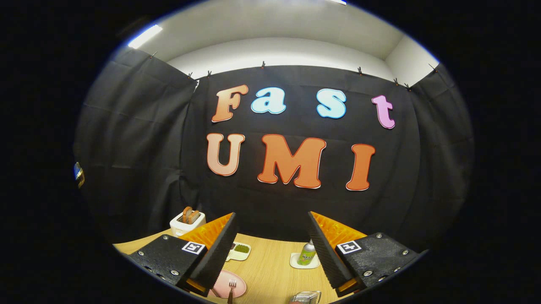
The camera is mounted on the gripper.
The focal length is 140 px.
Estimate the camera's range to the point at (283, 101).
It's about 0.769 m away.

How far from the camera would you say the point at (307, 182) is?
The point at (307, 182) sits about 0.716 m away.

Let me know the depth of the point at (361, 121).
Roughly 0.654 m.

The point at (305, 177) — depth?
About 0.718 m.

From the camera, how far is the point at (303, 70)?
0.748 m, roughly.

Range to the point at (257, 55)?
The depth is 0.891 m.

